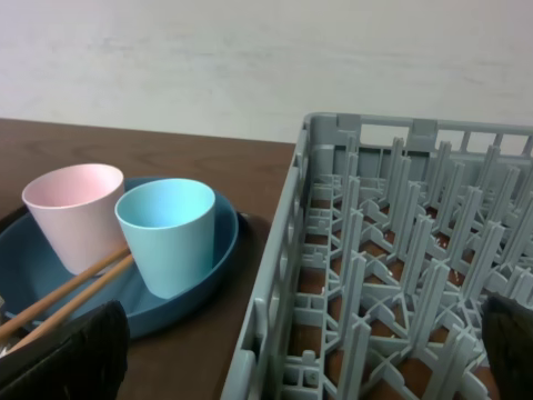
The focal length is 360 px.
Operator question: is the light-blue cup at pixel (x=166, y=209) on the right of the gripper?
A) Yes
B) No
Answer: B
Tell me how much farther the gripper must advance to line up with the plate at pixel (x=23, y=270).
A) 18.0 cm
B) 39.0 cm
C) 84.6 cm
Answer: A
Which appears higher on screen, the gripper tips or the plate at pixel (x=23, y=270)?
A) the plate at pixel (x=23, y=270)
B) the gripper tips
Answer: A
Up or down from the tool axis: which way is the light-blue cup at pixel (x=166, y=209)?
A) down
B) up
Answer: A
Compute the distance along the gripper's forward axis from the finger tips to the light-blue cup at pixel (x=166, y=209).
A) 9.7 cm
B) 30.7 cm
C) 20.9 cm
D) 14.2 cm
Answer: C
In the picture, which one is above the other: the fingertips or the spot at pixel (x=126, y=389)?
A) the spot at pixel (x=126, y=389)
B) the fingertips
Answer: B
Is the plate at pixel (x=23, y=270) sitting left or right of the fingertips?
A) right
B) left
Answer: B
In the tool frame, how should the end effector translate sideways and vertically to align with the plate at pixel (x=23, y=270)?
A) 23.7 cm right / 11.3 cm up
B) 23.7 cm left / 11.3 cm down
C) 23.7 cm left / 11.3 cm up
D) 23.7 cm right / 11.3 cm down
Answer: B
